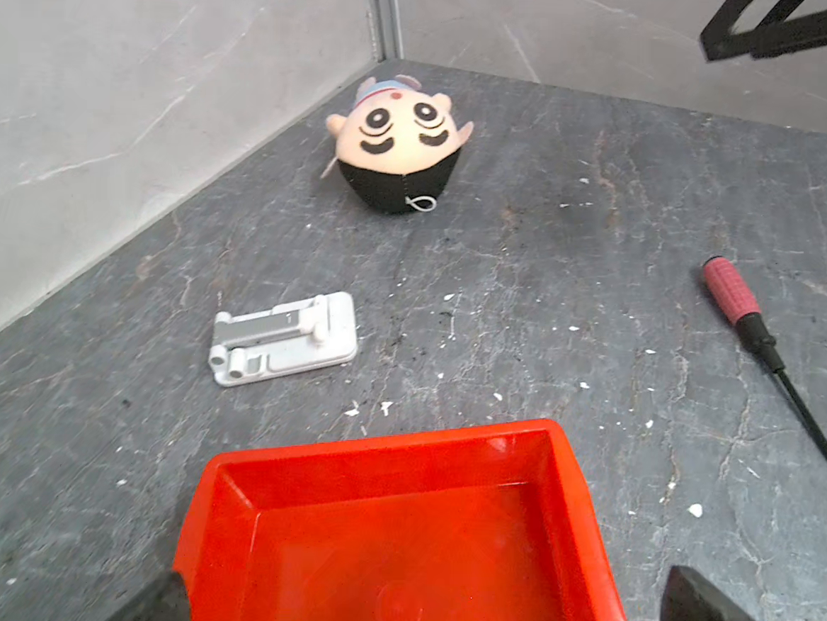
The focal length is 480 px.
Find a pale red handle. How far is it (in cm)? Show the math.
Location: (726, 286)
Edge pixels: (709, 259), (745, 315)
Apparent size = sqrt((745 - 709)^2 + (315 - 259)^2) = 67 px
Real size ≈ 5.1 cm
Depth = focal length * real size / apparent size = 480 * 5.1 / 67 = 36.5 cm
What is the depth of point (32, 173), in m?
0.449
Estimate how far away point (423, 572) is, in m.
0.273
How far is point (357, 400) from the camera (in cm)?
35.5
